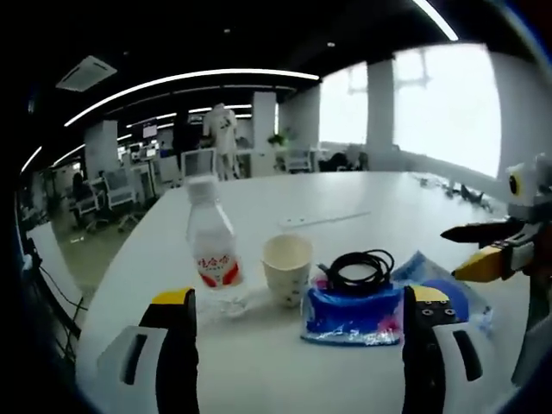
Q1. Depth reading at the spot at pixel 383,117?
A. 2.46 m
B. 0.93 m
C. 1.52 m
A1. A

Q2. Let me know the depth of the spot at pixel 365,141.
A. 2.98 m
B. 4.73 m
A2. A

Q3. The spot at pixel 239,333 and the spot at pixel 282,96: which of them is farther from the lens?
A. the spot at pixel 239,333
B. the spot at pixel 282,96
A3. B

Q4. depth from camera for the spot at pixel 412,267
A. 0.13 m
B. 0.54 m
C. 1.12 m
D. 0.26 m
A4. D

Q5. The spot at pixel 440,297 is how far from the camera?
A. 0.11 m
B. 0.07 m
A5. B

